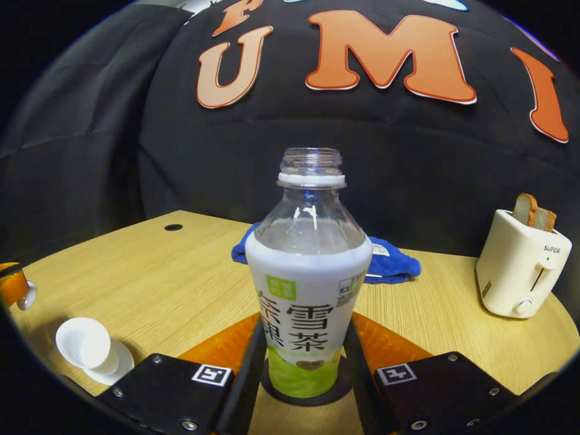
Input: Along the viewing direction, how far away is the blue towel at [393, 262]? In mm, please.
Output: It's 301 millimetres away.
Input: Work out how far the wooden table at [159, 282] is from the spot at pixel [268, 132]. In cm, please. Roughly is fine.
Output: My estimate is 40 centimetres.
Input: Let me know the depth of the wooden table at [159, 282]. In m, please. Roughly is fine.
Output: It's roughly 0.28 metres from the lens.
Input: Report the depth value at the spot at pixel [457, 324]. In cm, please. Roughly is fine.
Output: Roughly 18 centimetres.
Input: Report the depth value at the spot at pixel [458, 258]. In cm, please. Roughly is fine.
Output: Looks like 34 centimetres.
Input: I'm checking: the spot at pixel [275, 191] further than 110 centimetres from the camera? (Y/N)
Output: N.
